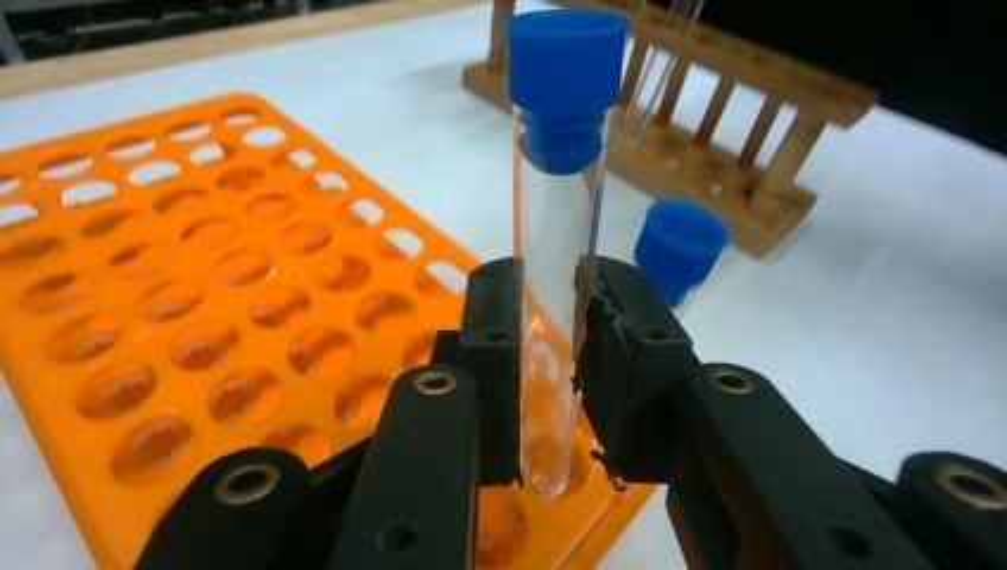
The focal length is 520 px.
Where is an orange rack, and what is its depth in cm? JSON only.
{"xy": [229, 286], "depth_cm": 16.0}
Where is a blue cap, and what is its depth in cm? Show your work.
Position in the image: (682, 241)
Endpoints: (647, 213), (707, 274)
Apparent span = √((707 - 647)² + (274 - 213)²) = 86 px
Actual span ≈ 1.7 cm
Distance = focal length × actual span / apparent span = 520 × 1.7 / 86 = 10.3 cm
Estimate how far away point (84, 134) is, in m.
0.204
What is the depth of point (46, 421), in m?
0.123
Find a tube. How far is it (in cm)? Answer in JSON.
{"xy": [568, 41], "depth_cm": 5.7}
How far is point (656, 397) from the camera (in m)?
0.075
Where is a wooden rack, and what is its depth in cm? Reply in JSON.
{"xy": [675, 162], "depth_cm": 31.2}
